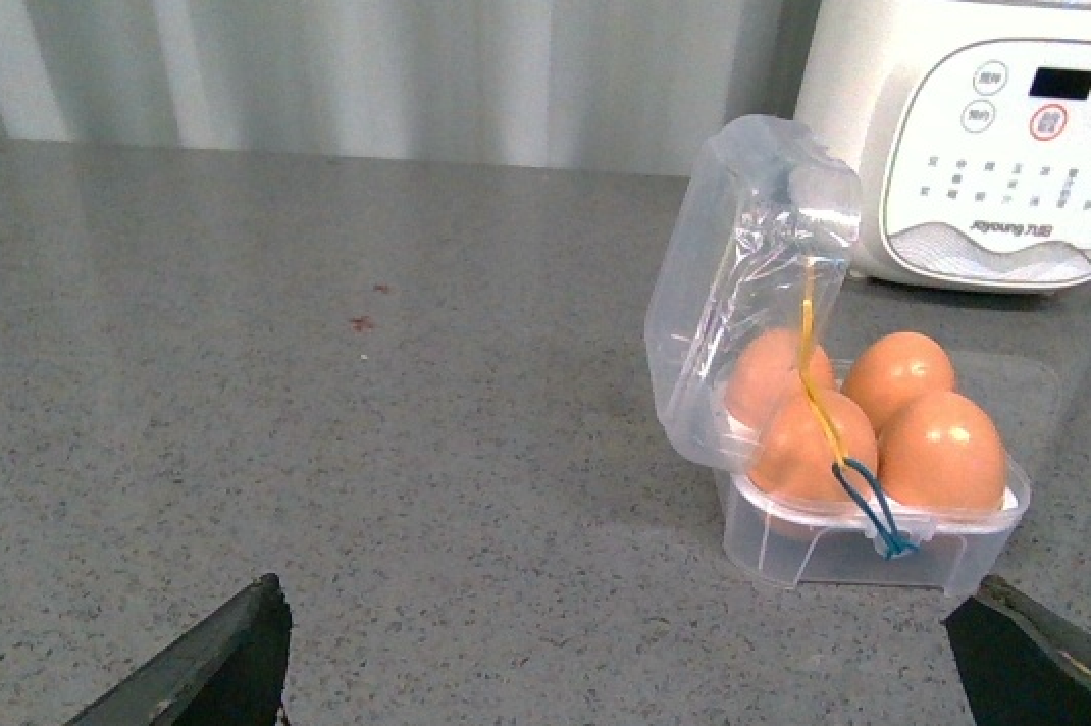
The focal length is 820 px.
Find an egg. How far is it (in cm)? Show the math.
Location: (941, 447)
Edges: (942, 392), (942, 508)
Span in pixels = 508 - 392 = 116 px
Real span ~ 3.8 cm
Depth = focal length * real span / span in pixels = 820 * 3.8 / 116 = 26.9 cm
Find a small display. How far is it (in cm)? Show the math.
Location: (1053, 84)
Edges: (1035, 81), (1090, 86)
Span in pixels = sqrt((1090 - 1035)**2 + (86 - 81)**2) = 55 px
Real span ~ 2.9 cm
Depth = focal length * real span / span in pixels = 820 * 2.9 / 55 = 43.2 cm
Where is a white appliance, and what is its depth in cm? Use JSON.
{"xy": [1000, 80], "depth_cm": 42.9}
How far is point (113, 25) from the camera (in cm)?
66.6
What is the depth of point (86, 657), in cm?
23.7
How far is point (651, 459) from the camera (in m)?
0.338
